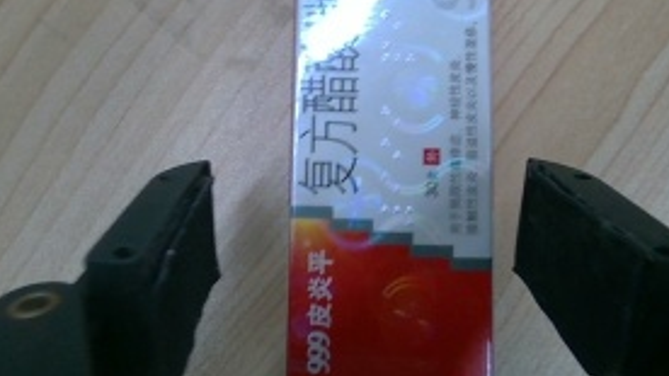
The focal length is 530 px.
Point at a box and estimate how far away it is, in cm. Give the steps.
Position in the image: (393, 146)
Endpoints: (294, 138), (490, 138)
Size in the image = 490 - 294 = 196 px
Actual size ≈ 3.8 cm
Distance = focal length · actual size / size in the image = 530 · 3.8 / 196 = 10.3 cm
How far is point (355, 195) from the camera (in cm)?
10.6
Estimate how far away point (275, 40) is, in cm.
12.9
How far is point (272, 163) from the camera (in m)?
0.126
